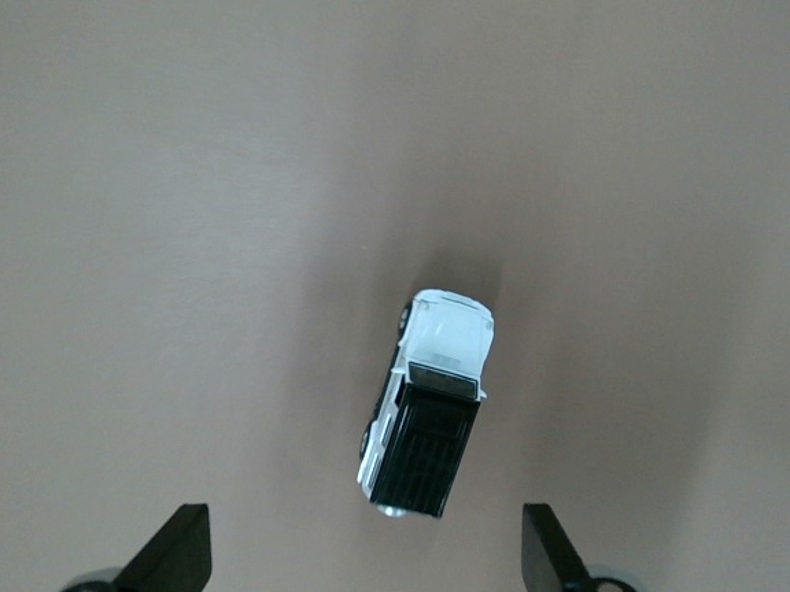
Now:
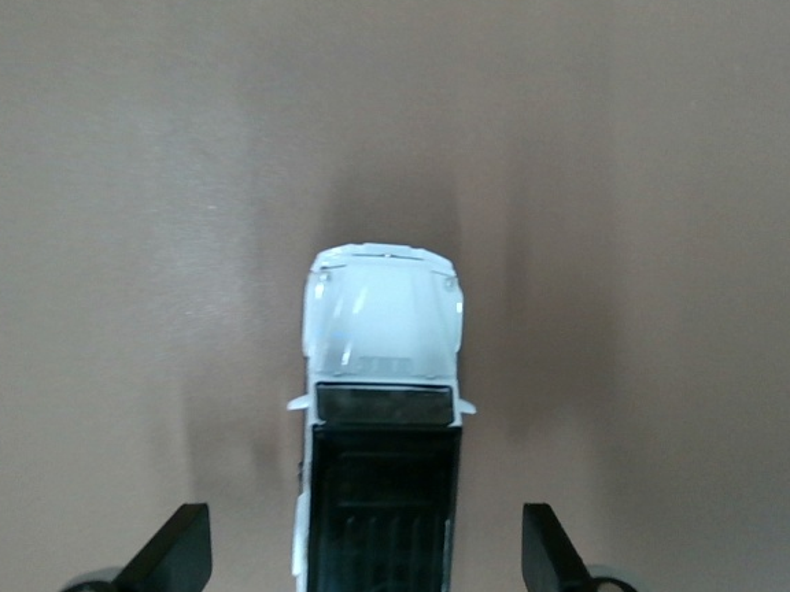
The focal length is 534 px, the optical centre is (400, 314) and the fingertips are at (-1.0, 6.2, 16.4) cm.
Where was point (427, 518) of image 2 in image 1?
[452, 444]
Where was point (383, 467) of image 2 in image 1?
[437, 413]
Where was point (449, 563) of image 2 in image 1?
[456, 471]
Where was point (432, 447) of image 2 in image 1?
[463, 409]
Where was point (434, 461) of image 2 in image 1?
[462, 416]
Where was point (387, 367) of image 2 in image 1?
[447, 362]
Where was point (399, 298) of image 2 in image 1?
[461, 327]
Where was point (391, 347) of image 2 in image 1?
[451, 352]
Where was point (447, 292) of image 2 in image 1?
[487, 330]
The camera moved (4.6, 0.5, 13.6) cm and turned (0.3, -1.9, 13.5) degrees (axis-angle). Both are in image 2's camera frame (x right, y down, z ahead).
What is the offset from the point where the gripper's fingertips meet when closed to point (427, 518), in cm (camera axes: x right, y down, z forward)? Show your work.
Match in image 1: (452, 444)
Lens distortion: small
With the camera's turn undone = (452, 444) rotated by (-0.3, 1.9, -13.5) degrees = (499, 430)
Disparity in y = 430 - 518 = -88 px
Pixels from centre = 430 - 314 = 116 px
Depth = (focal length * move down - pixels from centre * move ahead) / disparity = (534 * 0.5 - 116 * 13.6) / (-88) = (267 - 1577.6) / (-88) = -1310.6 / (-88) = 14.9 cm
Right of the camera = (x - centre x) * depth / focal length = (427 - 400) * 14.9 / 534 = 0.8 cm
Down from the camera = (y - centre y) * depth / focal length = (518 - 314) * 14.9 / 534 = 5.7 cm
From the fingertips = (right, down, depth) - fingertips = (0.8, 5.7, 14.9) - (-1.0, 6.2, 16.4) = (1.8, -0.5, -1.5) cm
Is that point where the fingertips would close? yes
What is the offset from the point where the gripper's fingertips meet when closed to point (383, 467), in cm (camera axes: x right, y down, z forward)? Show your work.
Match in image 1: (437, 413)
Lens distortion: small
With the camera's turn undone = (437, 413) rotated by (-0.3, 1.9, -13.5) degrees = (477, 403)
Disparity in x = 477 - 383 = 94 px
Pixels from centre = 477 - 400 = 77 px
Depth = (focal length * move right - pixels from centre * move ahead) / disparity = (534 * 4.6 - 77 * 13.6) / 94 = (2456.4 - 1047.2) / 94 = 1409.2 / 94 = 15.0 cm
Right of the camera = (x - centre x) * depth / focal length = (383 - 400) * 15.0 / 534 = -0.5 cm
Down from the camera = (y - centre y) * depth / focal length = (467 - 314) * 15.0 / 534 = 4.3 cm
From the fingertips = (right, down, depth) - fingertips = (-0.5, 4.3, 15.0) - (-1.0, 6.2, 16.4) = (0.5, -1.9, -1.4) cm
Is that point where the fingertips would close? no
